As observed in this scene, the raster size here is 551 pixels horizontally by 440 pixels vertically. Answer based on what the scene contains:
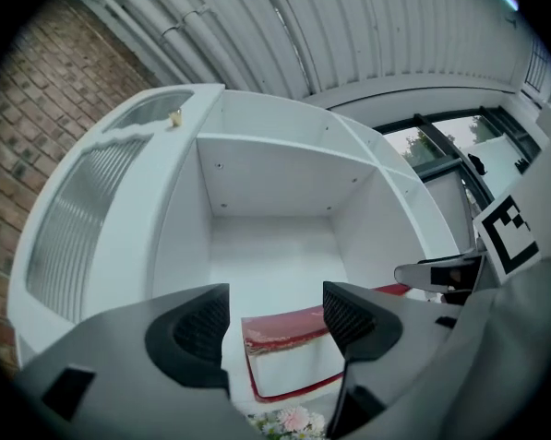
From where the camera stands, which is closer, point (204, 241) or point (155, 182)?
point (155, 182)

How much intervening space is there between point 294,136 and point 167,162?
0.520 m

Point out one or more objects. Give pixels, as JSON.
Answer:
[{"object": "book", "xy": [284, 356]}]

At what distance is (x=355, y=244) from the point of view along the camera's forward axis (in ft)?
1.223

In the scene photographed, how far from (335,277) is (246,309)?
0.273 meters

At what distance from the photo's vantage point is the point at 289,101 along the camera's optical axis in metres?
0.408

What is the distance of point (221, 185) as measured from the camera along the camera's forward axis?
29.5 centimetres

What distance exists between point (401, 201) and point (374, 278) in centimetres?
20.1

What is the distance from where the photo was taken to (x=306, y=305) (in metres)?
0.340

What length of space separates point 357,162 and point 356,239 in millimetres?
215

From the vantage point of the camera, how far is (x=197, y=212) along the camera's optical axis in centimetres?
24.1

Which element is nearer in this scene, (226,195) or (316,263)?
(226,195)

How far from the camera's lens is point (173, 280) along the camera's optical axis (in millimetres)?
133

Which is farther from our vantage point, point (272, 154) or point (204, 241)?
point (204, 241)

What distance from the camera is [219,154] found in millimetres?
227

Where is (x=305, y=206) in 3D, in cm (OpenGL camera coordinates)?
(9.2, 4.2, -41.4)

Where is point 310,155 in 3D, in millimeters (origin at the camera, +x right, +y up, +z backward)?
(69, 129, -257)

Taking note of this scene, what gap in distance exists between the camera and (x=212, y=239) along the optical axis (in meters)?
0.375
